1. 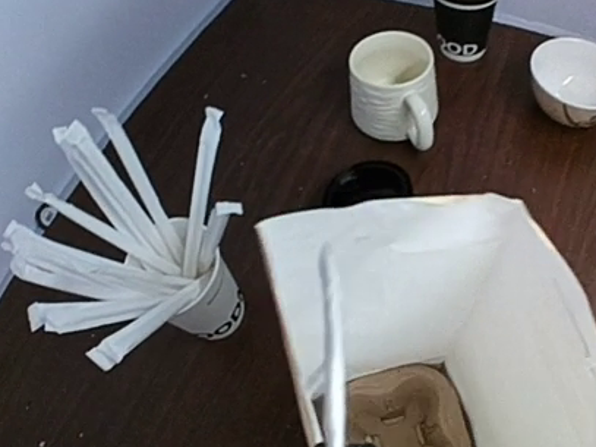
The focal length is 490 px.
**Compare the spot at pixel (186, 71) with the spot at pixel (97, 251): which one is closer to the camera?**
The spot at pixel (97, 251)

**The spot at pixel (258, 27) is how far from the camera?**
70.6 centimeters

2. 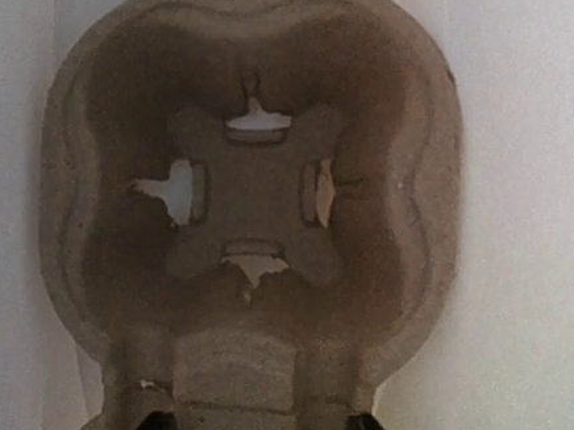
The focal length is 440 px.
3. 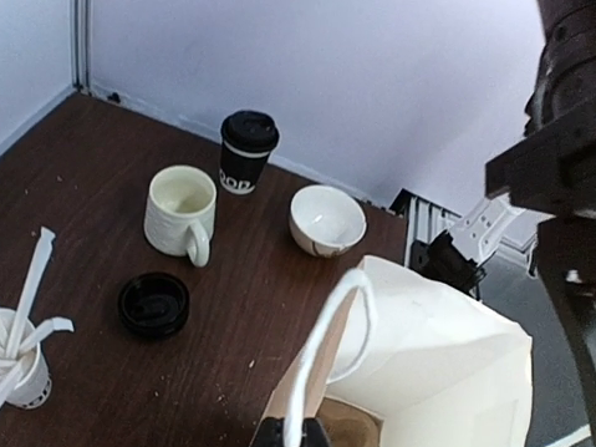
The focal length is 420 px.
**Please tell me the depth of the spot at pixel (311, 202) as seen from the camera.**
64.6 centimeters

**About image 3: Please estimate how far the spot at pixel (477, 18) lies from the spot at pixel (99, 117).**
67.5 centimeters

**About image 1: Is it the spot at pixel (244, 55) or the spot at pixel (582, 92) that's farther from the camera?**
The spot at pixel (244, 55)

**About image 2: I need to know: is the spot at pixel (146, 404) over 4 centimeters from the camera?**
Yep

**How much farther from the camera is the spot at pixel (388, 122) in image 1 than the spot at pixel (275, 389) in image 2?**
42.4 centimeters

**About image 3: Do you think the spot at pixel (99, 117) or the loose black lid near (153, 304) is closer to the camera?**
The loose black lid near (153, 304)

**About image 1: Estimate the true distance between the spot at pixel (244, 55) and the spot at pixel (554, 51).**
42.0 centimeters

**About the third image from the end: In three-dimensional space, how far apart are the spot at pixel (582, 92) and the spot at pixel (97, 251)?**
60.4 centimeters

